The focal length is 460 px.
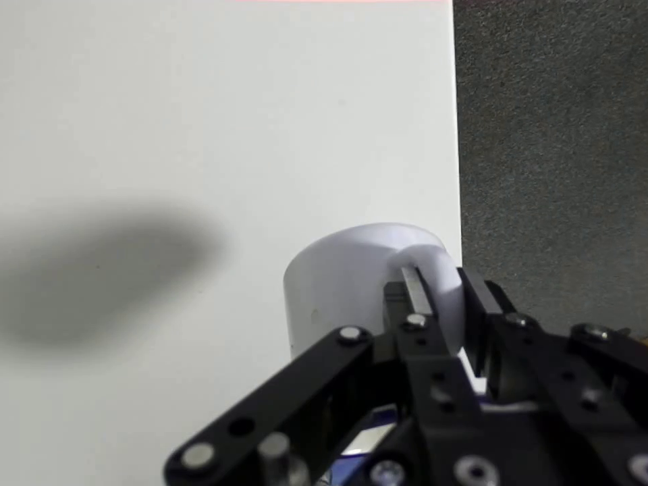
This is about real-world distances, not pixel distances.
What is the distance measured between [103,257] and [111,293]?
1.48 inches

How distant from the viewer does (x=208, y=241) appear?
0.331 m

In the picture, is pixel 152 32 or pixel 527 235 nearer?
pixel 152 32

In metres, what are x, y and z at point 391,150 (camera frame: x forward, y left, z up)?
(0.319, -0.047, 0.065)

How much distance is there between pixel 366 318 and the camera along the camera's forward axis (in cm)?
16.9

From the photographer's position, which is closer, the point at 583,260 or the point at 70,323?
the point at 70,323

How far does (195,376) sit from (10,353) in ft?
0.504

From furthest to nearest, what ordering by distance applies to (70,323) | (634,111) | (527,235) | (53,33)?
(527,235) → (634,111) → (70,323) → (53,33)

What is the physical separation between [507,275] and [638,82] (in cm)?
108.9

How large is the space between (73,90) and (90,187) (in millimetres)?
60

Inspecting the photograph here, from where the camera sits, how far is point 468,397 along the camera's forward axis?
3.51 inches

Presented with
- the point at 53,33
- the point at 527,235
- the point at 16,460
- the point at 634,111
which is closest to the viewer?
the point at 53,33

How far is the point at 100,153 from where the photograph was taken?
26.2cm

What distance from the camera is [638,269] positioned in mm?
2812

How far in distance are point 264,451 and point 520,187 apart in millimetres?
2017

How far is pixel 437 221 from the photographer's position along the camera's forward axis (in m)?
0.390

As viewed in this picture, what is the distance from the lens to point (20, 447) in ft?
1.493

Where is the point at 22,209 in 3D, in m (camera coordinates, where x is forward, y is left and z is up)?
(0.273, 0.171, 0.019)

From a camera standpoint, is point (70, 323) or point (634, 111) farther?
point (634, 111)

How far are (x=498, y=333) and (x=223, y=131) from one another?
20.5 cm

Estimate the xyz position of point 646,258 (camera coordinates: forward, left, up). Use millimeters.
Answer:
(2725, -1970, -93)

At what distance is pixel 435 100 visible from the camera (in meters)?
0.299

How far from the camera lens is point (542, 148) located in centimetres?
176.2
